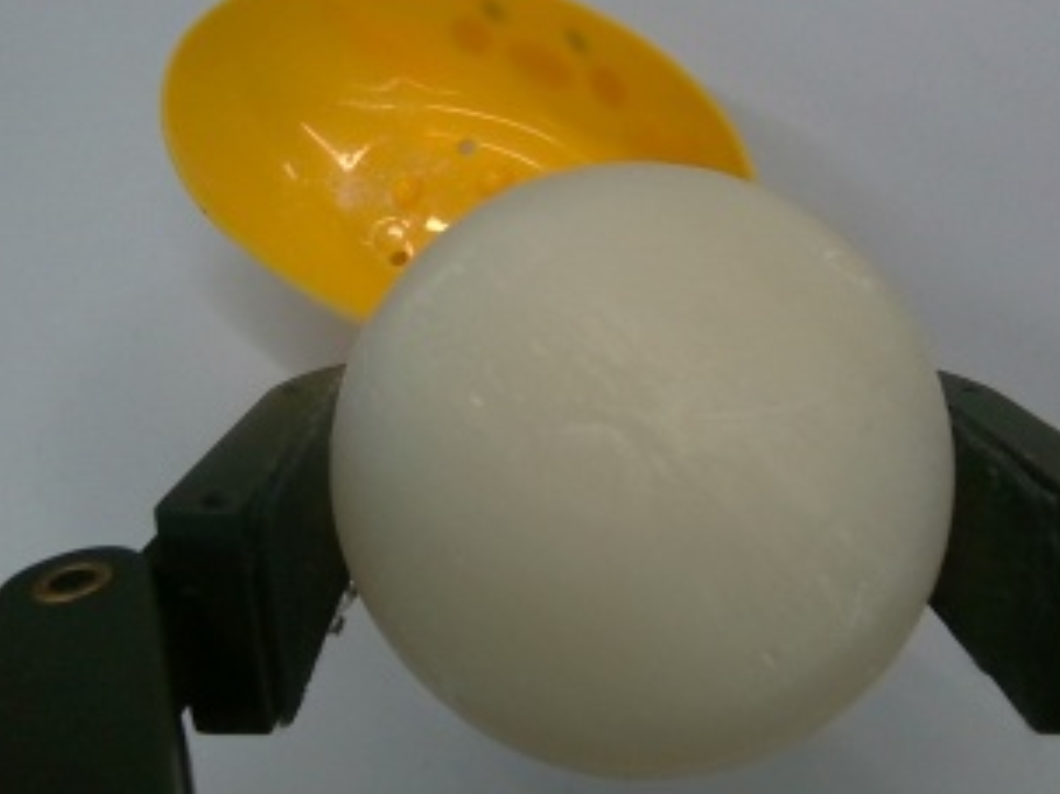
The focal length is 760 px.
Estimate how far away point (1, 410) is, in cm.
20.3
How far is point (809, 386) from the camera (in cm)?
7.1
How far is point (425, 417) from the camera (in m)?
0.073
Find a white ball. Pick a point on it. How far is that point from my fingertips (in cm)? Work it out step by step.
Where the fingertips would meet: at (622, 418), depth ≈ 11.2 cm
White ball: at (641, 470), depth ≈ 6.9 cm
Forward = object depth - fingertip depth = 6.9 - 11.2 = -4.3 cm
Right of the fingertips ≈ -0.2 cm
Down from the fingertips ≈ 0.2 cm
Total distance = √(forward² + right² + down²) = √((-4.3)² + (-0.2)² + 0.2²) = 4.3 cm
